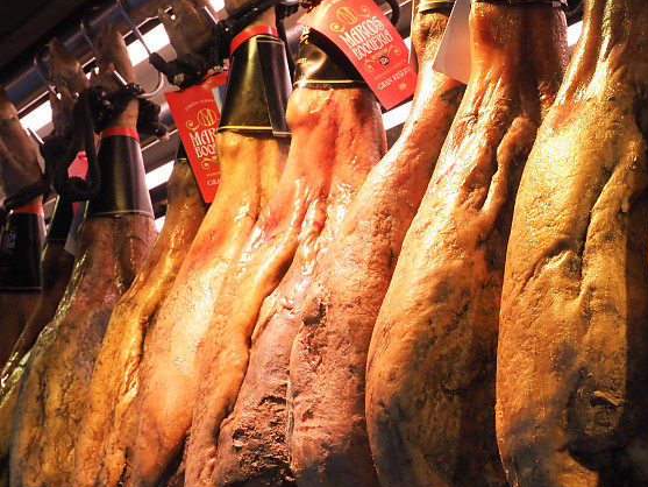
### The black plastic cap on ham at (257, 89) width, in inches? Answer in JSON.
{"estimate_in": 2.7}

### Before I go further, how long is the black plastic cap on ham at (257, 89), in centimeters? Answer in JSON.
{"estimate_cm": 10.6}

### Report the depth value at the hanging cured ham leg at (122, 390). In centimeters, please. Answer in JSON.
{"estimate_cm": 154.9}

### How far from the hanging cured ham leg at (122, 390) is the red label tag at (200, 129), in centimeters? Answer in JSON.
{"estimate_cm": 33.6}

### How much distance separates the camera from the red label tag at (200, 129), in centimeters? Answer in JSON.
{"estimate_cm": 172.1}

